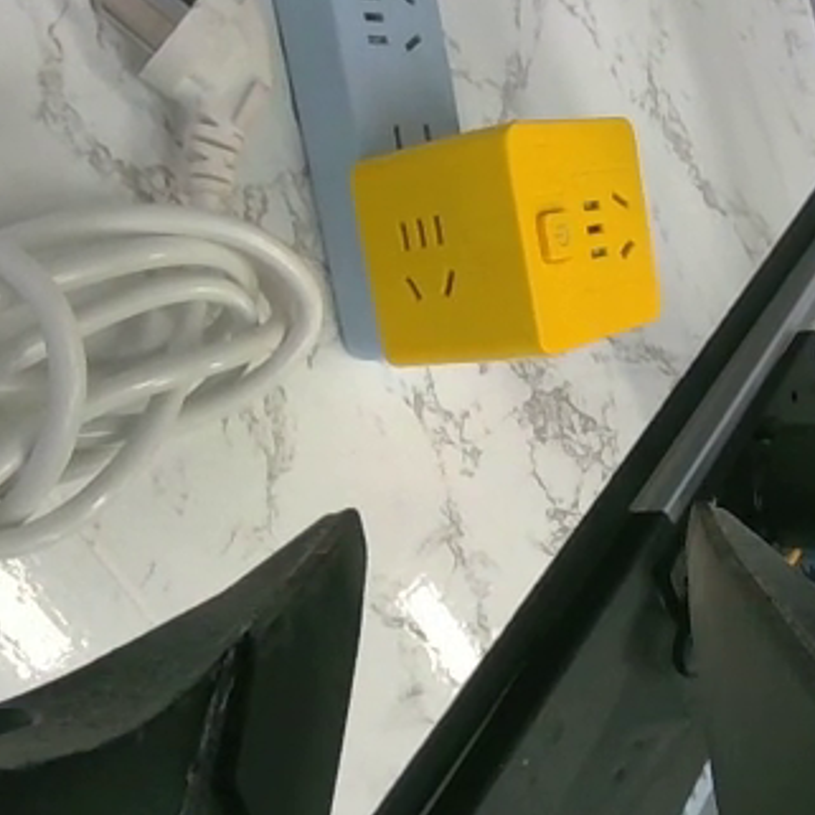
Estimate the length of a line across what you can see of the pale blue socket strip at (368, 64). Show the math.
True size ≈ 4.9 cm
Endpoints: (287, 81), (444, 49)
Size in the image = √((444 − 287)² + (81 − 49)²) = 160 px
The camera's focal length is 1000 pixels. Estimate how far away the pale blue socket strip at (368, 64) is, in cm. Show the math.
Depth = focal length × true size ÷ size in the image = 1000 × 4.9 ÷ 160 = 30.6 cm
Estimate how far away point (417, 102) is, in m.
0.30
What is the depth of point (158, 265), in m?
0.23
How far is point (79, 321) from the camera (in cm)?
21.7
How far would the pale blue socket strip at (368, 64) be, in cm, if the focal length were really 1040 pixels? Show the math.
Depth = focal length × true size ÷ size in the image = 1040 × 4.9 ÷ 160 = 31.9 cm
